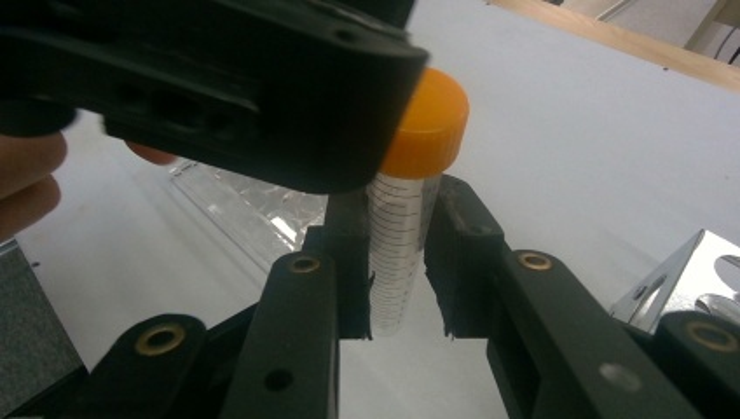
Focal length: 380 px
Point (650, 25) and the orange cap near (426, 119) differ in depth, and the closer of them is the orange cap near (426, 119).
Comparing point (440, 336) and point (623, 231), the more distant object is point (623, 231).
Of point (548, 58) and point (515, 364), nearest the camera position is point (515, 364).
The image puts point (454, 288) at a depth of 0.08 metres.
